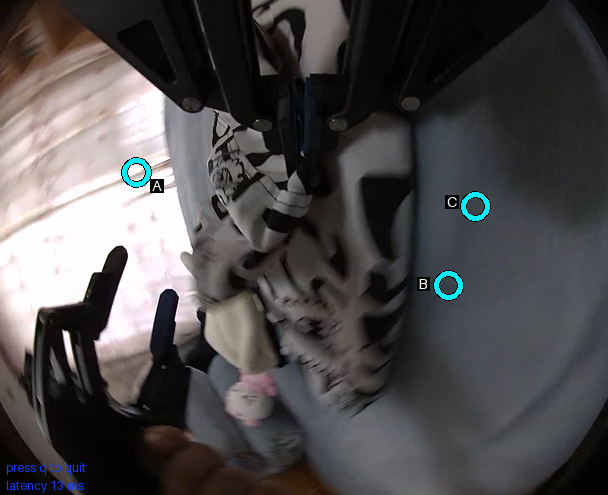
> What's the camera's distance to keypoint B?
Around 9.7 cm.
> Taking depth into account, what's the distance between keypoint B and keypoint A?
Roughly 123.4 cm.
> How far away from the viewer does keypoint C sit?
It's 7.7 cm away.
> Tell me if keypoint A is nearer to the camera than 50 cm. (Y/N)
N
